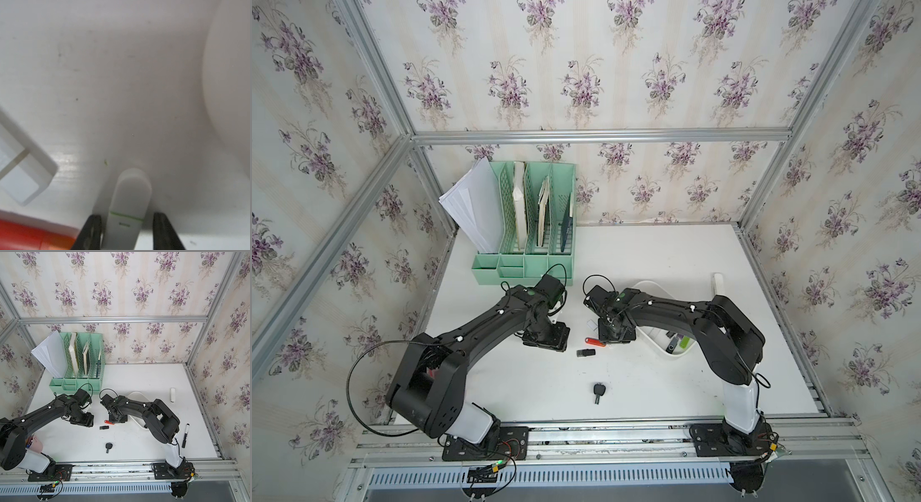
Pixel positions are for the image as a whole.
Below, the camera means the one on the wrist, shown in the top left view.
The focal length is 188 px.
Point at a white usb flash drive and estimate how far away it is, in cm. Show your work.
Location: (130, 197)
Opposite edges: (107, 217), (142, 227)
Size in the image = √((142 − 107)² + (227 − 217)²) = 36 px
Physical size ≈ 1.7 cm
Distance from the camera = focal length × physical size / size in the image = 188 × 1.7 / 36 = 8.9 cm
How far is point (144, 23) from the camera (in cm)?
6.7
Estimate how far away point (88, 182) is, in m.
0.086
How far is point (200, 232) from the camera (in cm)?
9.5
